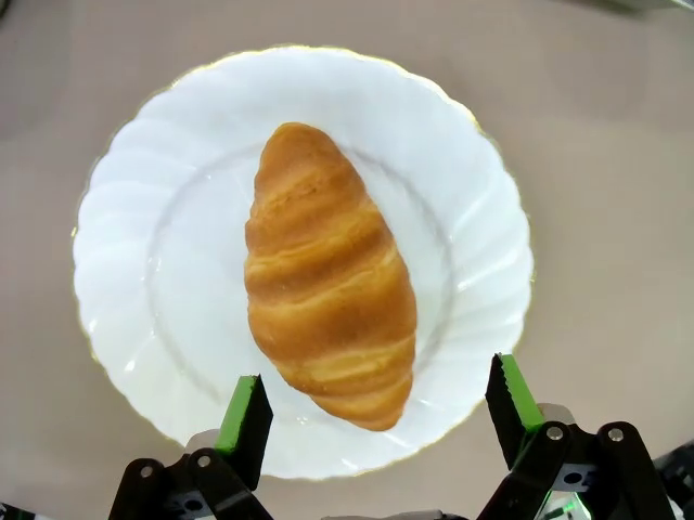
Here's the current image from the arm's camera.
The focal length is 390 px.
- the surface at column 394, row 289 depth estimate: 5.7in
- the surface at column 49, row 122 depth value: 5.6in
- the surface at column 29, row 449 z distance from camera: 8.6in
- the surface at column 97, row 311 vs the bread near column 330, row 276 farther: the surface at column 97, row 311
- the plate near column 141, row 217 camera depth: 6.1in
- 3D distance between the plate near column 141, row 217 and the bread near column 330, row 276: 3.5in
